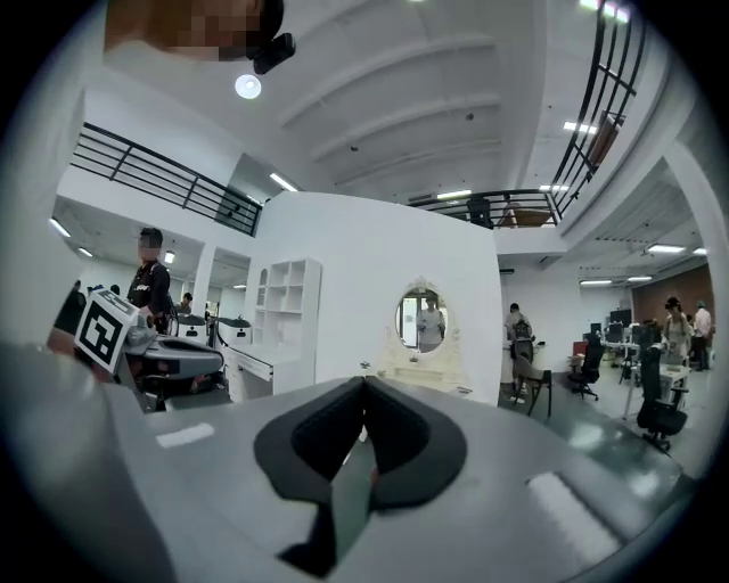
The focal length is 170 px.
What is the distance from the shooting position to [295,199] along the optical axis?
283.3 centimetres

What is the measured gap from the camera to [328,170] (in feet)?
16.139

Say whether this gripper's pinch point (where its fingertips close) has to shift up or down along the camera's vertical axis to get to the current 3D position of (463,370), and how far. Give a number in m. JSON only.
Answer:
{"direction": "down", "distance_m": 0.601}

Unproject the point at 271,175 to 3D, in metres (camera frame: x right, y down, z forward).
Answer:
(-2.593, -3.205, 3.925)

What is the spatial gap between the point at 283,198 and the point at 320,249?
6.321ft

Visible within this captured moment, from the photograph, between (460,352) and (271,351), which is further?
(271,351)

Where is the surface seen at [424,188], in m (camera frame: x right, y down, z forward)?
(2.124, -3.634, 5.396)

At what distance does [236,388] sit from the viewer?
73.11 inches

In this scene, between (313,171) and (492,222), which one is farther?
(313,171)

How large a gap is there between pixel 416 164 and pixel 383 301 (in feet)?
16.798

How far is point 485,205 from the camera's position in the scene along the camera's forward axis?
2820 millimetres

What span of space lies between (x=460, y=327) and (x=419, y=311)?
1.230 ft

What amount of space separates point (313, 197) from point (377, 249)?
5.451 ft

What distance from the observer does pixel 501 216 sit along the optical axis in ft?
8.871

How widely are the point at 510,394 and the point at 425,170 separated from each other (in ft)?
20.418

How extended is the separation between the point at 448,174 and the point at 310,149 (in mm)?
4372

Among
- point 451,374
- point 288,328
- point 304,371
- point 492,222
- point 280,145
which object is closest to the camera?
point 451,374

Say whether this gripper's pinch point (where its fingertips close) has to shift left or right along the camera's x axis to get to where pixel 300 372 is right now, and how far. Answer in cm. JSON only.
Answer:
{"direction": "left", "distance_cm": 70.9}

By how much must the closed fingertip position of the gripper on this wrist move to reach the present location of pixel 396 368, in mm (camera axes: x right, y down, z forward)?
(274, 591, 1225)

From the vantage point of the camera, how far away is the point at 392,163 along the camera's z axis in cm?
453.4

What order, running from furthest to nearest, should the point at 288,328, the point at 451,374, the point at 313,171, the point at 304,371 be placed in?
the point at 313,171, the point at 288,328, the point at 304,371, the point at 451,374

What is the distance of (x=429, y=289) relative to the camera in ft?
4.796

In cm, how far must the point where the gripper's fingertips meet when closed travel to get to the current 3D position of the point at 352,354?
175.9

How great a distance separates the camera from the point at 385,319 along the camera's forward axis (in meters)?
1.609

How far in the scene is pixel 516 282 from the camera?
2.861 m

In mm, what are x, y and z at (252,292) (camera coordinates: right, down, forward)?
(-2030, 29, 2783)

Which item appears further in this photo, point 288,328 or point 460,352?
point 288,328
